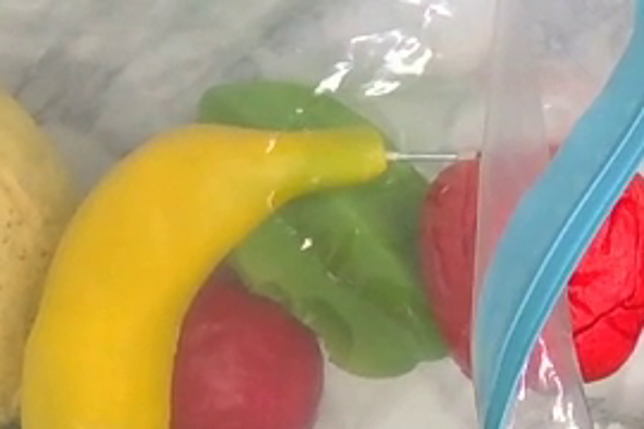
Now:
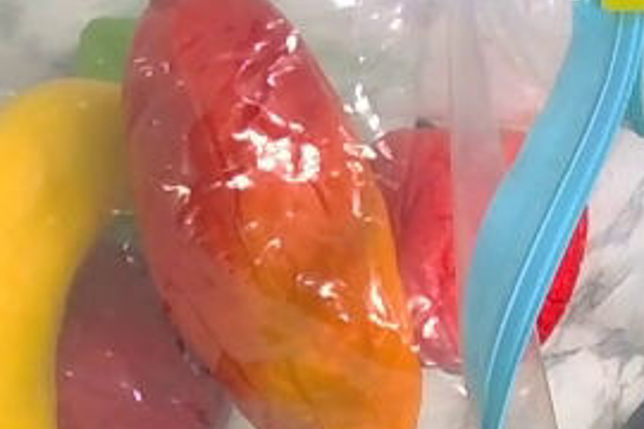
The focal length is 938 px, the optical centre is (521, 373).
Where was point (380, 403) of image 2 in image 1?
out of view
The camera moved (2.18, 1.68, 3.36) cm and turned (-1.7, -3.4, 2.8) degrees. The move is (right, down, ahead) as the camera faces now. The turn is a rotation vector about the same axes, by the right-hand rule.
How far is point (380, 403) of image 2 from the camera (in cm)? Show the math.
Same point in image 1: out of view, so can't triangulate
Estimated depth: about 19.5 cm
